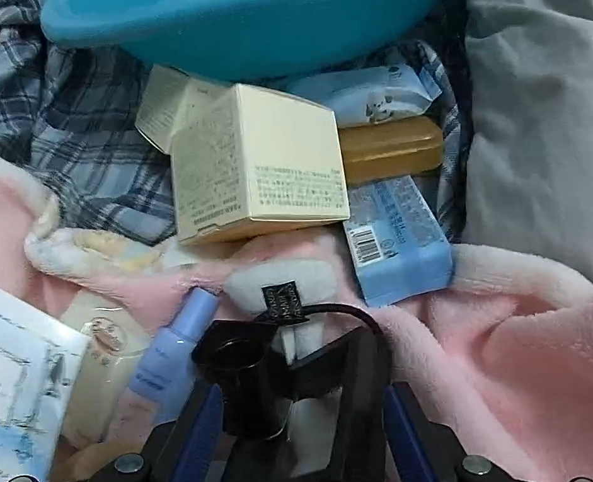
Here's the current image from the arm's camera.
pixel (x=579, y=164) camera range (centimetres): 11.8
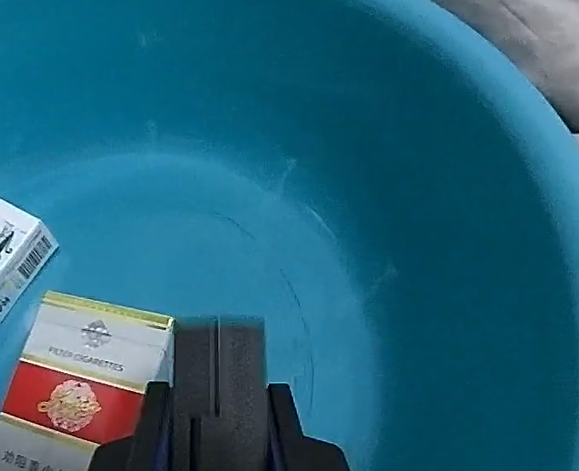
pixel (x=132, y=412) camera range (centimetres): 16.4
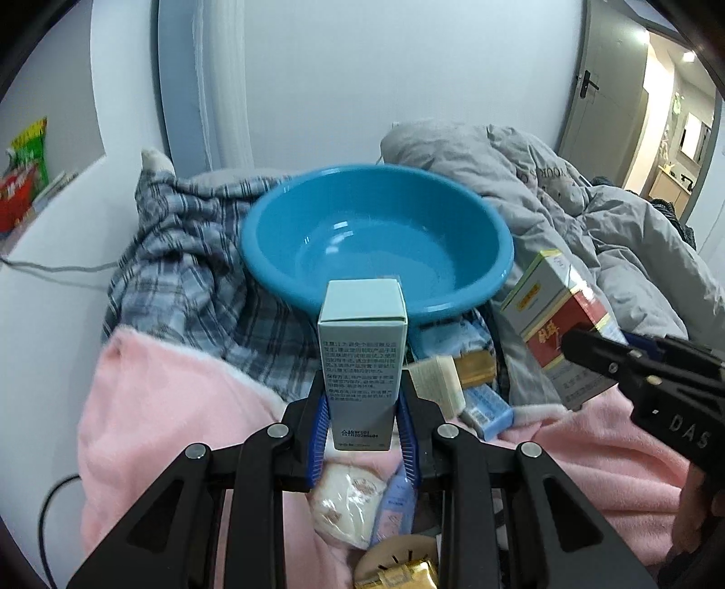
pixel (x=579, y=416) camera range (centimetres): 17.6
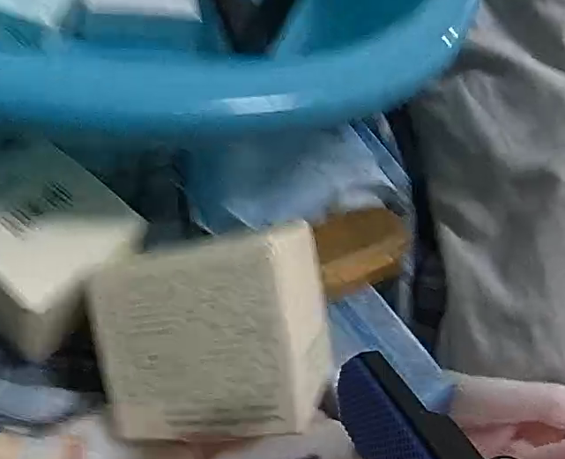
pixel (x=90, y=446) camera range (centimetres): 15.9
